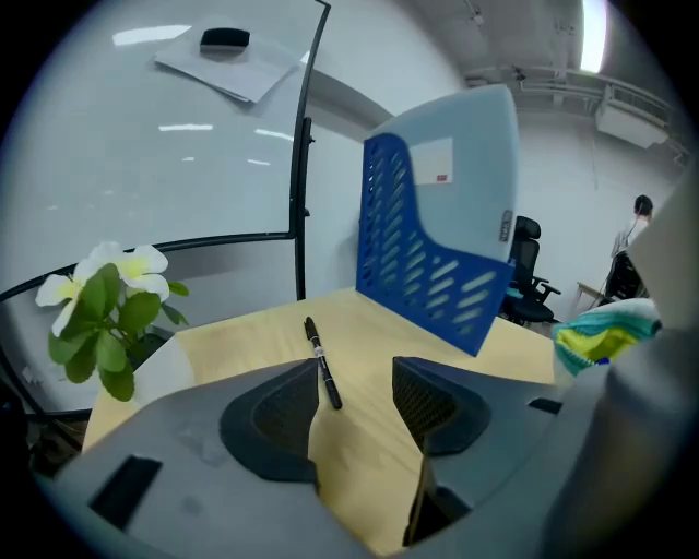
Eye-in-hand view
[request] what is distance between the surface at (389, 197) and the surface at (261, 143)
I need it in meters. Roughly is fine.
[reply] About 0.31 m, straight-line.
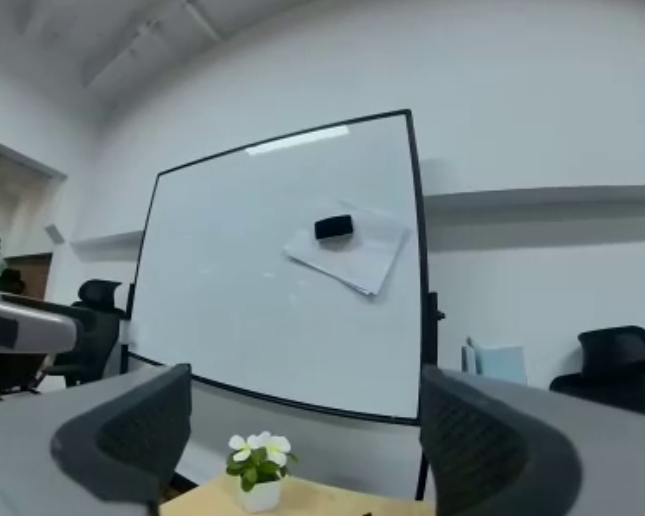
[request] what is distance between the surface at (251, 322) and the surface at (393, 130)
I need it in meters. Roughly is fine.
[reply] About 0.73 m, straight-line.
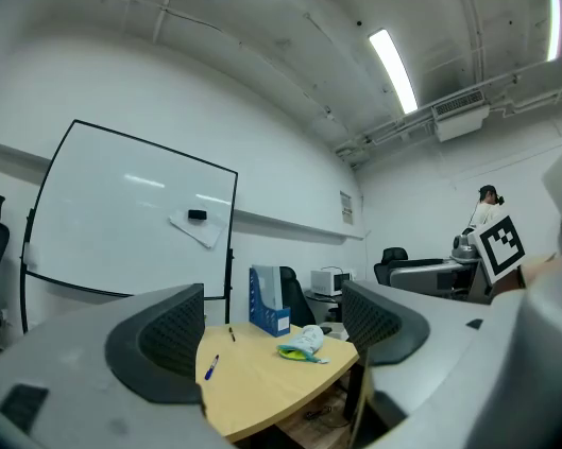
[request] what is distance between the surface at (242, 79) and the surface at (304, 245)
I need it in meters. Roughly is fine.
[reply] About 2.18 m, straight-line.
